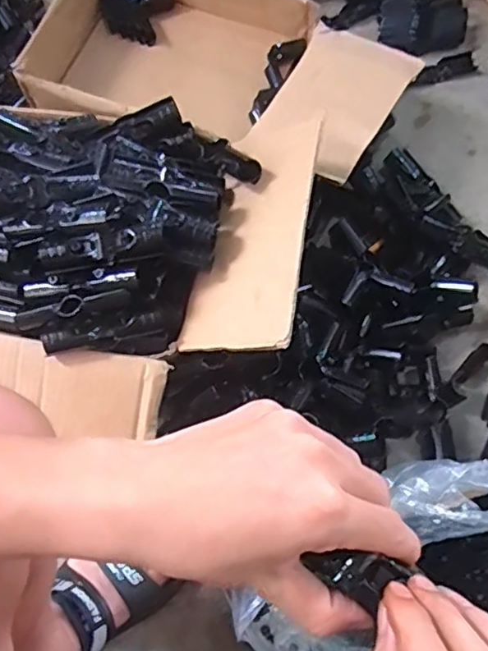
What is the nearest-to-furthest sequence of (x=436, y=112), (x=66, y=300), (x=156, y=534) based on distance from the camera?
(x=156, y=534) → (x=66, y=300) → (x=436, y=112)

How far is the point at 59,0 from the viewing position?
836mm

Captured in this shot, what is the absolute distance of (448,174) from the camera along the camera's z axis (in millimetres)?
880

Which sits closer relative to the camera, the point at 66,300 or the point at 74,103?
the point at 66,300

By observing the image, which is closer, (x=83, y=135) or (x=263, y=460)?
(x=263, y=460)

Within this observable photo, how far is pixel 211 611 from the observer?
69.5 centimetres

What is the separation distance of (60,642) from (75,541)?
0.404 metres

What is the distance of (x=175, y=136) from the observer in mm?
748

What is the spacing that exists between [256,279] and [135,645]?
440 millimetres

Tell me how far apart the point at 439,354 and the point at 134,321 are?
38.8cm

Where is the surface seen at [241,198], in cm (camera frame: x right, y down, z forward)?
(-0.4, -14.3, 69.2)

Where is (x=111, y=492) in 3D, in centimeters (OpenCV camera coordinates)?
(-5.8, 7.3, 26.5)

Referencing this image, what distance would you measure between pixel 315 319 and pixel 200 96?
1.345ft

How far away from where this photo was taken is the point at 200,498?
0.853ft

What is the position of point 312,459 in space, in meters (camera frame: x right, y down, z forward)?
(0.030, 0.058, 0.266)

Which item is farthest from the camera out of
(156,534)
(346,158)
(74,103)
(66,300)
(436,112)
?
(436,112)

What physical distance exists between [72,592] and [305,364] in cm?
34.8

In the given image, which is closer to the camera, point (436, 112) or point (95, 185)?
point (95, 185)

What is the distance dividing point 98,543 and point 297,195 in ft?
1.492

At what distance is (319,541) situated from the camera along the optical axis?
257mm

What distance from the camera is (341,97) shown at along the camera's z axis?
2.440 ft

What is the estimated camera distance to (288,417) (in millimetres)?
283

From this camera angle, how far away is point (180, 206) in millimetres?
649
